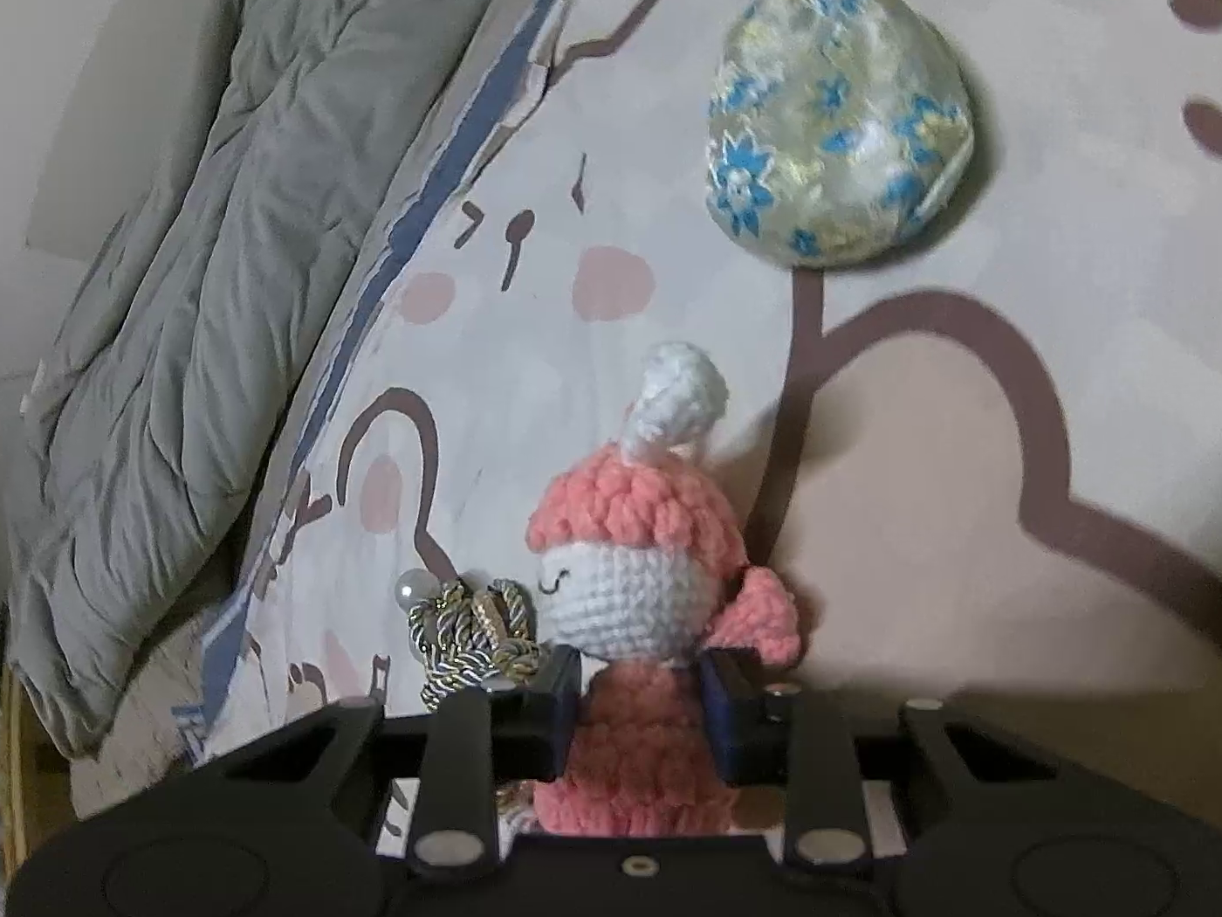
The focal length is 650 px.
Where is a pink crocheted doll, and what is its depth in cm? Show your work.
Location: (633, 534)
Edges: (540, 593), (783, 586)
Span in pixels = sqrt((783 - 540)^2 + (593 - 586)^2) = 243 px
Actual span: about 5.3 cm
Distance = focal length * actual span / span in pixels = 650 * 5.3 / 243 = 14.2 cm
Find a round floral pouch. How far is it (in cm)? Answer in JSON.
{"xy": [841, 136], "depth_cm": 13.7}
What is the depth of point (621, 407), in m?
0.212
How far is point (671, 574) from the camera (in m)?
0.133
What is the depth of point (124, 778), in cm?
52.6
